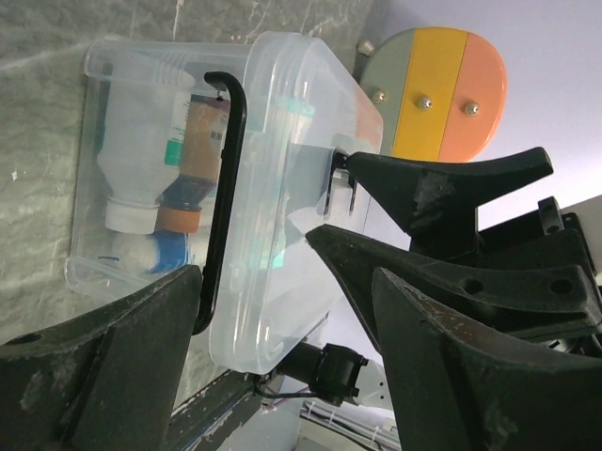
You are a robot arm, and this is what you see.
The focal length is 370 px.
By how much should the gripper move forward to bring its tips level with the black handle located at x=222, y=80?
0.062m ahead.
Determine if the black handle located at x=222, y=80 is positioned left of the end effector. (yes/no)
yes
